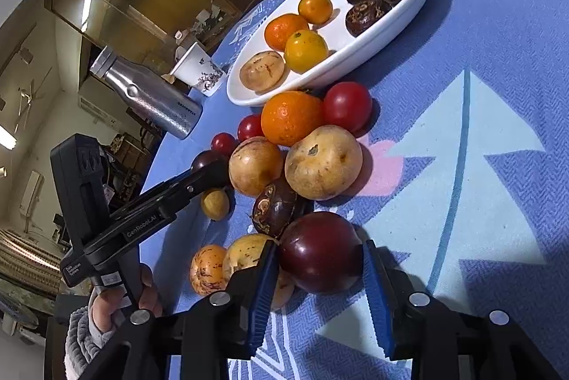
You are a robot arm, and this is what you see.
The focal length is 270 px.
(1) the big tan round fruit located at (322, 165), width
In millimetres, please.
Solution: I'd say 43 millimetres.
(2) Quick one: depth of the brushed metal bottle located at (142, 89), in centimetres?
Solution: Its depth is about 34.8 centimetres.
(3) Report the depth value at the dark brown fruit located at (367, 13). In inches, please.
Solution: I'd say 7.0 inches.
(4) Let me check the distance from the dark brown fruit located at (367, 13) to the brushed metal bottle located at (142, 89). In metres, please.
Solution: Approximately 0.359 metres.
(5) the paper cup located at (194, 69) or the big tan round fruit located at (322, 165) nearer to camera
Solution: Going with the big tan round fruit.
